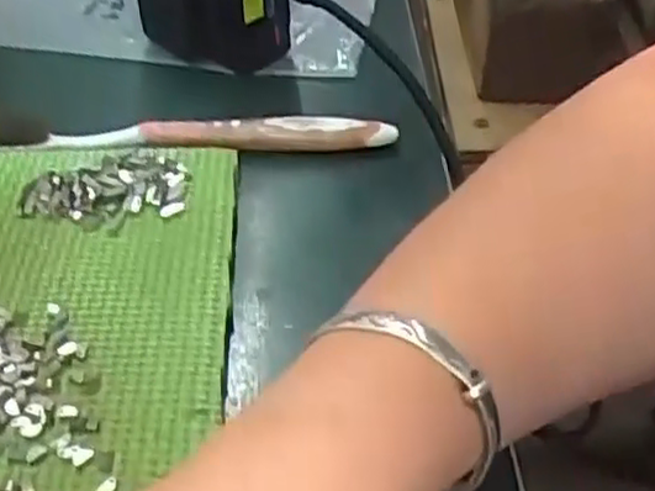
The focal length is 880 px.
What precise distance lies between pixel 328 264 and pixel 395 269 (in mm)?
110

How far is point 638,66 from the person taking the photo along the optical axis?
294 mm

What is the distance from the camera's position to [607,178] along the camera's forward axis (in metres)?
0.269

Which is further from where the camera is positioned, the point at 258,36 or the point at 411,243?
the point at 258,36

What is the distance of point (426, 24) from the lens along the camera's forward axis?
542mm

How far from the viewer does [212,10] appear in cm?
42.6

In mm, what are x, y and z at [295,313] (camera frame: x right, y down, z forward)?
(-12, 25, 325)

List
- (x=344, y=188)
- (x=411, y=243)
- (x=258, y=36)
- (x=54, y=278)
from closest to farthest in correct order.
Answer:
(x=411, y=243) → (x=54, y=278) → (x=344, y=188) → (x=258, y=36)

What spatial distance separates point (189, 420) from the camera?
278mm

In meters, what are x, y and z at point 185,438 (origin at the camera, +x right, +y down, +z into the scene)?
(-0.044, 0.060, 0.273)

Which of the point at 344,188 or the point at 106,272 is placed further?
the point at 344,188

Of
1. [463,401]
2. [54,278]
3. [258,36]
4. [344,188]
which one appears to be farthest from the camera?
[258,36]

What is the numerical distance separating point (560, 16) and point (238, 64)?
6.25 inches

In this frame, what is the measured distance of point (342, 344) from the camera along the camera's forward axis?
212 mm

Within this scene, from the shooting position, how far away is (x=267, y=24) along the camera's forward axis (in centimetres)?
43.3

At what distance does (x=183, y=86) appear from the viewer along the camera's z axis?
469mm

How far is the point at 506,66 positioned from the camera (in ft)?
1.364

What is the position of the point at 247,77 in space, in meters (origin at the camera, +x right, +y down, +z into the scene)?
(-0.041, -0.086, 0.449)

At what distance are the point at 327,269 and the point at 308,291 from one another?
14 mm

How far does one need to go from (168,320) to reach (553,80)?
23.0 centimetres

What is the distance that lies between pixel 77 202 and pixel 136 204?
0.93 inches

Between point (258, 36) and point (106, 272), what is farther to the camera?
point (258, 36)
